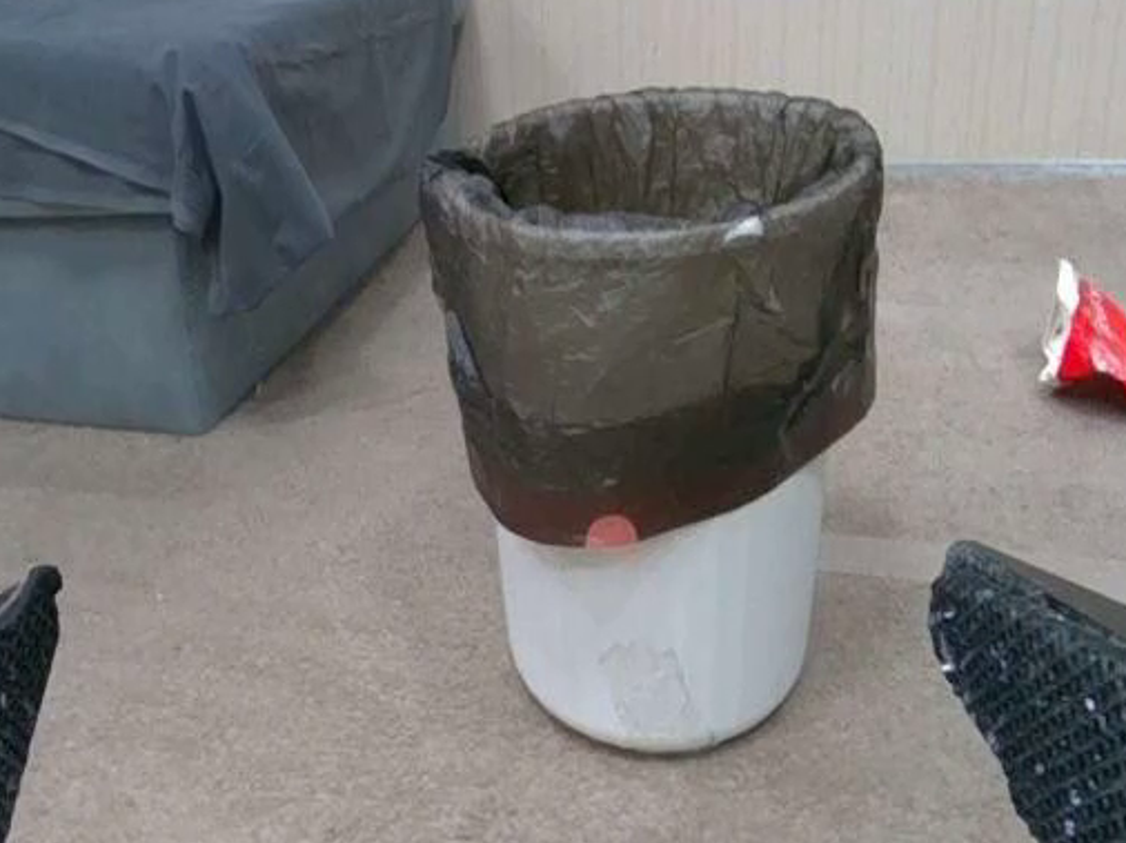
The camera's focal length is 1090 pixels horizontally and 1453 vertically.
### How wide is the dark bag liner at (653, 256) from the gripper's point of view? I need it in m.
0.233 meters

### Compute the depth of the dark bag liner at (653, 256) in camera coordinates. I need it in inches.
20.9 inches

